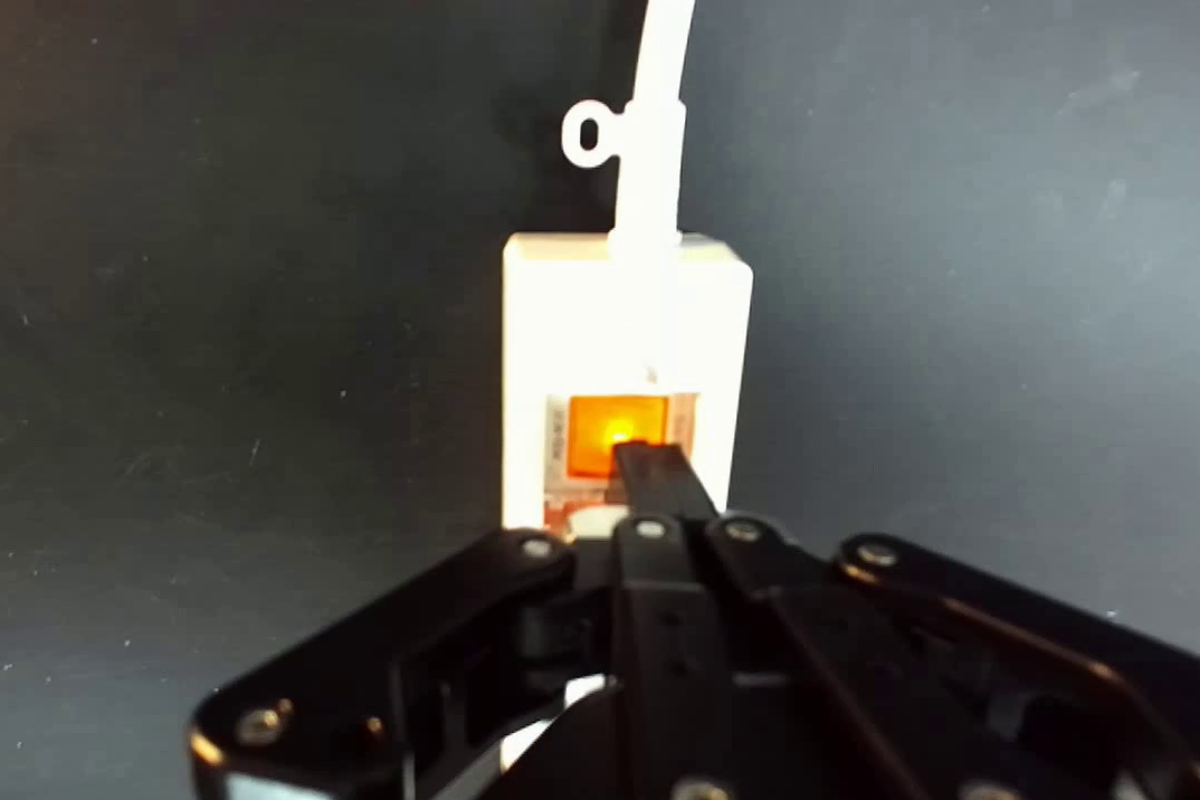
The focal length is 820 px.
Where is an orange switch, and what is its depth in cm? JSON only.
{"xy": [611, 420], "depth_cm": 17.5}
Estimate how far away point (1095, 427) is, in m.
0.218
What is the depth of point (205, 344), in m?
0.208
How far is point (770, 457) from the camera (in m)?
0.220
